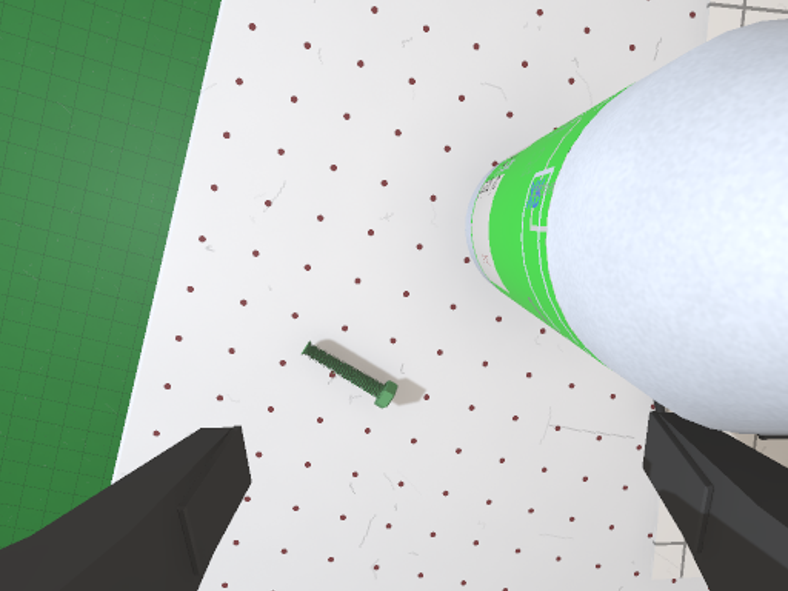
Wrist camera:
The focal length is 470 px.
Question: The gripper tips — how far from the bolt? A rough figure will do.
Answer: 93 millimeters

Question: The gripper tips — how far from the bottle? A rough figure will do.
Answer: 61 millimeters

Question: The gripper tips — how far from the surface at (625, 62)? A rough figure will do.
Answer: 155 millimeters

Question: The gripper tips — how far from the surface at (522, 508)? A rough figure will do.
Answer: 127 millimeters

